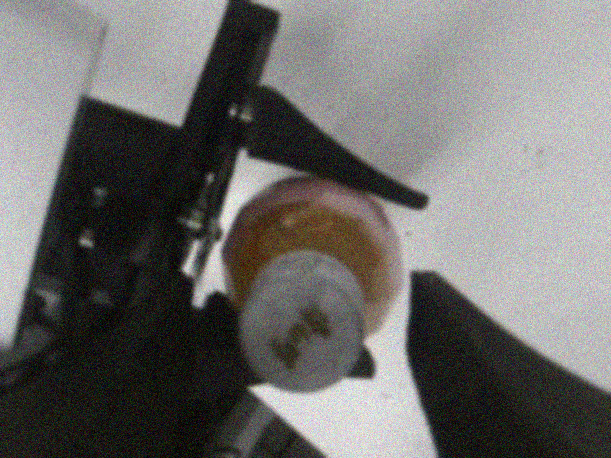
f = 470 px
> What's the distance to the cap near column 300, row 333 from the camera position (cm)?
approx. 10.3 cm
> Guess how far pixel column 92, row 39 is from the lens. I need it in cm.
approx. 8.8 cm
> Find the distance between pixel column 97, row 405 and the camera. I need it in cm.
approx. 6.7 cm
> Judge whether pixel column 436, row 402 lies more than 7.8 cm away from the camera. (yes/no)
yes
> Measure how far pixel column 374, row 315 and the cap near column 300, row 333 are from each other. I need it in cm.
approx. 5.0 cm
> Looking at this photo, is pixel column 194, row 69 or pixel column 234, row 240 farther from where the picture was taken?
pixel column 194, row 69
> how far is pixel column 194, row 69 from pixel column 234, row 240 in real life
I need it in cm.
approx. 19.4 cm
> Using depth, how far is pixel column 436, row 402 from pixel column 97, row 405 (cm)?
approx. 6.8 cm
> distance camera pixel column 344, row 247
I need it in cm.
approx. 14.2 cm
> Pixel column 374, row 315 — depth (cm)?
approx. 14.7 cm
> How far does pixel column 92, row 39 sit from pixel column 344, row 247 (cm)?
approx. 8.6 cm
